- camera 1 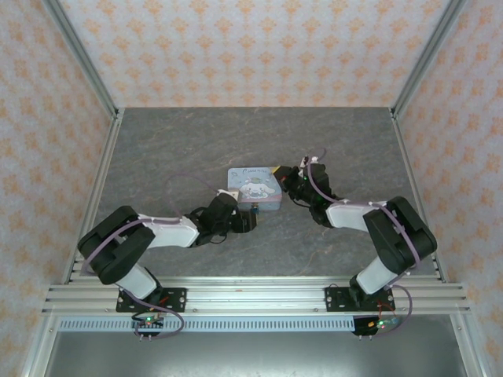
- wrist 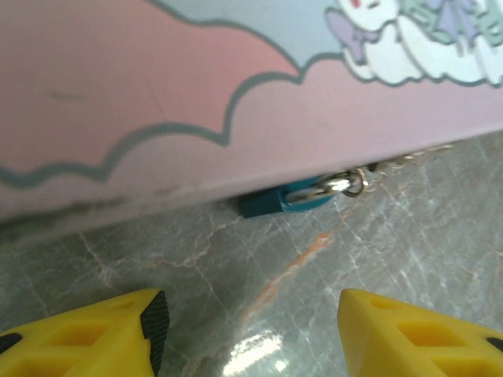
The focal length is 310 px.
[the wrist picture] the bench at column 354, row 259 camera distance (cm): 14.0
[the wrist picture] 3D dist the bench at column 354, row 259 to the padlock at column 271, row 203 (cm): 6.6
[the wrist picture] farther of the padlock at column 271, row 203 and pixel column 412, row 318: padlock at column 271, row 203
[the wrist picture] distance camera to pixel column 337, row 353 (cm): 12.8
